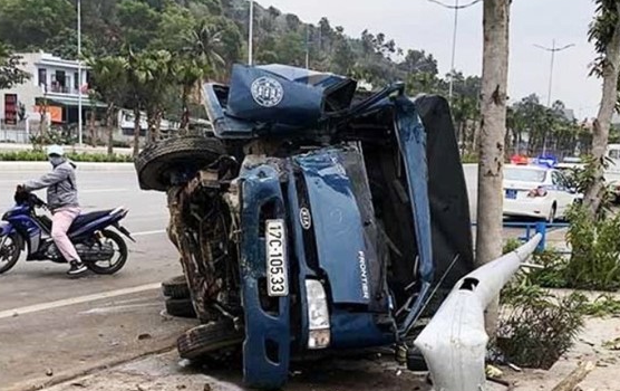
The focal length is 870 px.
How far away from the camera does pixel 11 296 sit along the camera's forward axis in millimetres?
8965

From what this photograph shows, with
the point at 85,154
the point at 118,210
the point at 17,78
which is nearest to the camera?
the point at 118,210

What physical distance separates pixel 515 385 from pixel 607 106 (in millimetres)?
8339

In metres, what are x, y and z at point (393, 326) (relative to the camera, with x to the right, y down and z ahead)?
(0.56, 0.89, 5.92)

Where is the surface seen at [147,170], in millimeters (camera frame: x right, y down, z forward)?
(-1393, -216, 7397)

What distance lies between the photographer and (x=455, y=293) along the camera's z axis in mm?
3969

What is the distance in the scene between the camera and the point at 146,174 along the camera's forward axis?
294 inches

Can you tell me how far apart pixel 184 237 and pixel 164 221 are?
995 centimetres

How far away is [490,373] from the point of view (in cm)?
648

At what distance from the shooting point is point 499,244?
6964 mm

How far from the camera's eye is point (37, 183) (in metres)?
10.0

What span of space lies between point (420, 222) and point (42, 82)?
7400 centimetres

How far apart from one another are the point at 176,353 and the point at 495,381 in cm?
248

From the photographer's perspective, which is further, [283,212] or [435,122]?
[435,122]

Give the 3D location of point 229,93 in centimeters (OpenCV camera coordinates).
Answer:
(-62, -78, 662)

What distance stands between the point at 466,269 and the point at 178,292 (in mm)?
2821

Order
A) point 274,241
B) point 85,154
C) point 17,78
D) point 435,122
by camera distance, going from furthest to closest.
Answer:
point 17,78, point 85,154, point 435,122, point 274,241

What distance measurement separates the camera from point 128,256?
12007 millimetres

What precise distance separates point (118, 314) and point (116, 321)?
30 cm

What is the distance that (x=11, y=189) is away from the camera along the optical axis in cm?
2037

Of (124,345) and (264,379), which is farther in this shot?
(124,345)

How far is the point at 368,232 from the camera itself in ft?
19.6
